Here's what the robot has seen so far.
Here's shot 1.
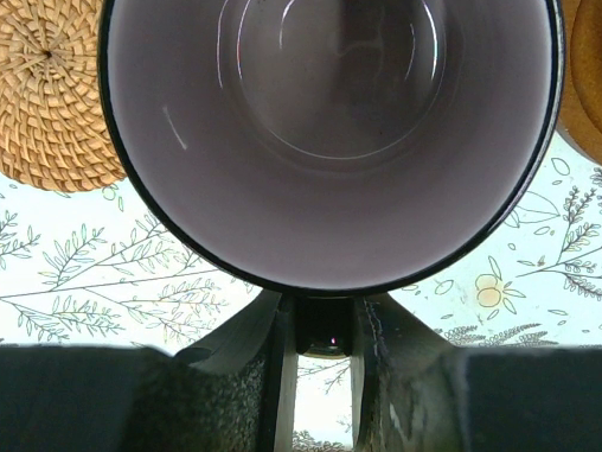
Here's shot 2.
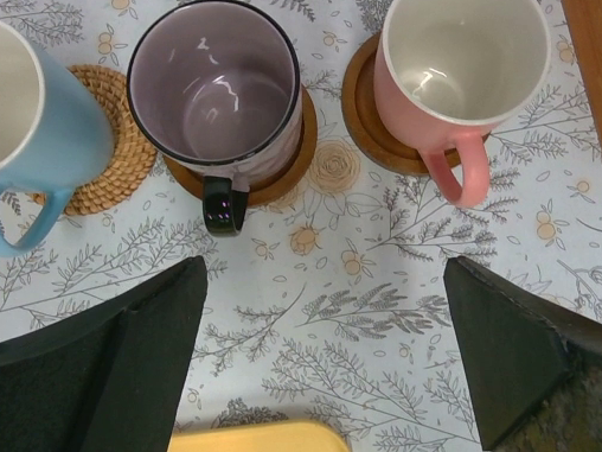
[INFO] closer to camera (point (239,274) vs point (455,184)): point (455,184)
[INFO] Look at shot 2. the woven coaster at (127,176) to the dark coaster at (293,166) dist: 5 inches
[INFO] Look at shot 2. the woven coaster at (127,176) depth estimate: 13 inches
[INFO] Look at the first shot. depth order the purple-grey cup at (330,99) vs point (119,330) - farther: point (119,330)
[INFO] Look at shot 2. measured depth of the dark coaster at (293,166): 12 inches
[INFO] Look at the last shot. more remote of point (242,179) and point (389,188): point (389,188)
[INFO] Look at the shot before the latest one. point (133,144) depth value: 4 inches
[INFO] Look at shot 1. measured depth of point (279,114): 6 inches
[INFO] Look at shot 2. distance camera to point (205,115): 13 inches
